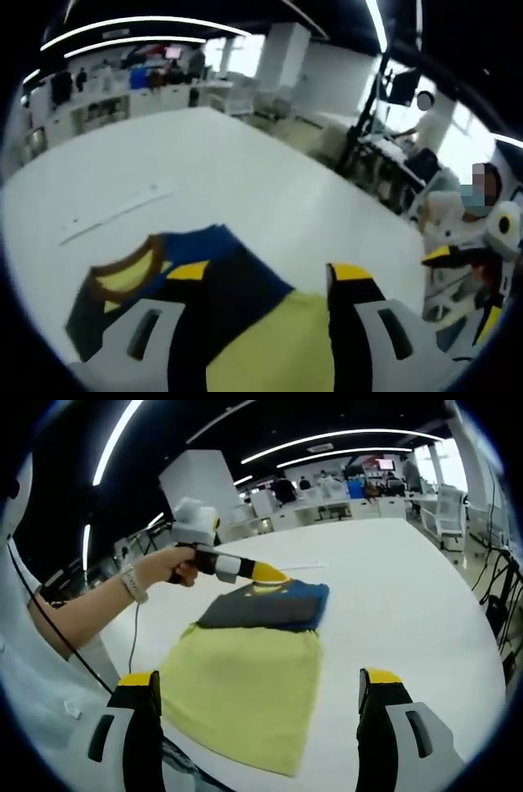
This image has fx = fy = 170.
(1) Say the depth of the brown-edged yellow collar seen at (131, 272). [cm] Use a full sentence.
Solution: The distance between the camera and the brown-edged yellow collar seen at (131, 272) comes out to 16.1 cm.
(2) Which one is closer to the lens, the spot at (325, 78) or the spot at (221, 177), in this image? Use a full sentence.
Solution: Weighing the spot at (325, 78) against the spot at (221, 177) for camera distance, the nearer is the spot at (221, 177).
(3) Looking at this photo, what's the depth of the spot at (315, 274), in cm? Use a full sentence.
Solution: The estimated depth of the spot at (315, 274) from the camera is 24.5 cm.
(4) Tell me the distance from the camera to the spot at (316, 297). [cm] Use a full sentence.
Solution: The range from the camera to the spot at (316, 297) is 20.7 cm.
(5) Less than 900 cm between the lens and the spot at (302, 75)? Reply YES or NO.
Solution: YES
